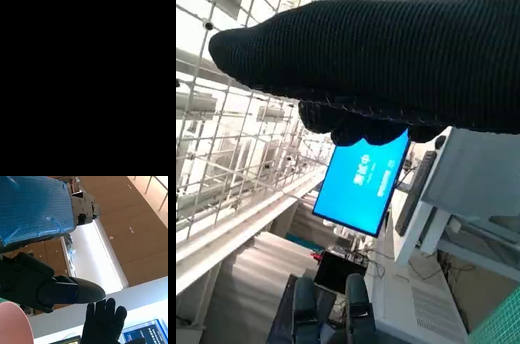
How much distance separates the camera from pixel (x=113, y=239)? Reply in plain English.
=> I'd say 7.0 feet.
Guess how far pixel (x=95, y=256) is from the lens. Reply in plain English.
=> The depth is 7.2 feet.
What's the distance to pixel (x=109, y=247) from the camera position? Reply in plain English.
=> Roughly 7.0 feet.
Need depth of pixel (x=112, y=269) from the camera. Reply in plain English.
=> Depth: 6.8 feet.
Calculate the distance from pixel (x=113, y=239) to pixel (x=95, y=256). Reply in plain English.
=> Looks like 1.3 feet.
